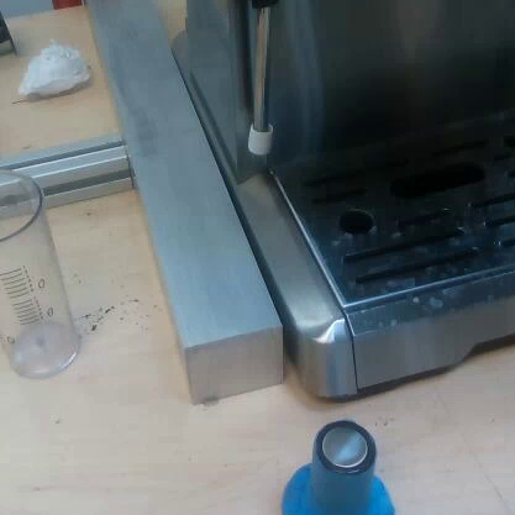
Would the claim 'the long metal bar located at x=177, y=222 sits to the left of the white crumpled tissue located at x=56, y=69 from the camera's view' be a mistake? Yes.
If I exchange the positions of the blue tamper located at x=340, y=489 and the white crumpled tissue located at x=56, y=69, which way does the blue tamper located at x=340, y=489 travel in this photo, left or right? Left.
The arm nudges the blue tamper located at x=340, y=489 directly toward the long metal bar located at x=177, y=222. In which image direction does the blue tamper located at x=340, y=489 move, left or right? Left.
